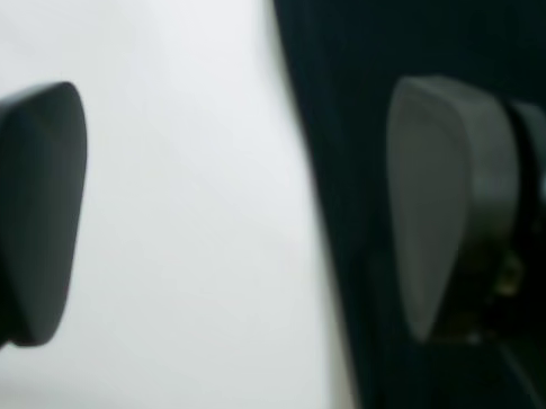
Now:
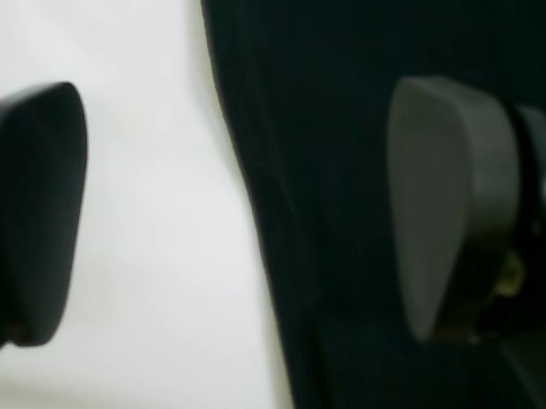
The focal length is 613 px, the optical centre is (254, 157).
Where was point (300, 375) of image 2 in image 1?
[356, 304]
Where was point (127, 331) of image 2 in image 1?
[201, 271]
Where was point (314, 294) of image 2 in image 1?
[369, 230]
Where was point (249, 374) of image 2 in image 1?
[311, 305]
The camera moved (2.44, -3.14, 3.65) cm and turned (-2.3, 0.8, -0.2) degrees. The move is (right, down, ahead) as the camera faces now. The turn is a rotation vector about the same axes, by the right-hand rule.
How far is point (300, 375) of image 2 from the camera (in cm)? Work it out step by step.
In image 1: (356, 304)
Lens distortion: small
Corrected for the turn = (356, 304) rotated by (2.3, -0.8, 0.2) degrees = (346, 278)
Shift in y = 278 − 375 = -97 px
Pixels from centre = 278 − 157 = 121 px
Depth = (focal length × move down − pixels from centre × move ahead) ÷ shift = (613 × (-3.14) − 121 × 3.65) ÷ (-97) = (-1924.82 − 441.65) ÷ (-97) = -2366.47 ÷ (-97) = 24.4 cm
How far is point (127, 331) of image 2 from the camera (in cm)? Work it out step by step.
In image 1: (201, 271)
Lens distortion: small
Corrected for the turn = (201, 271) rotated by (2.3, -0.8, 0.2) degrees = (192, 246)
Shift in y = 246 − 331 = -85 px
Pixels from centre = 246 − 157 = 89 px
Depth = (focal length × move down − pixels from centre × move ahead) ÷ shift = (613 × (-3.14) − 89 × 3.65) ÷ (-85) = (-1924.82 − 324.85) ÷ (-85) = -2249.67 ÷ (-85) = 26.5 cm
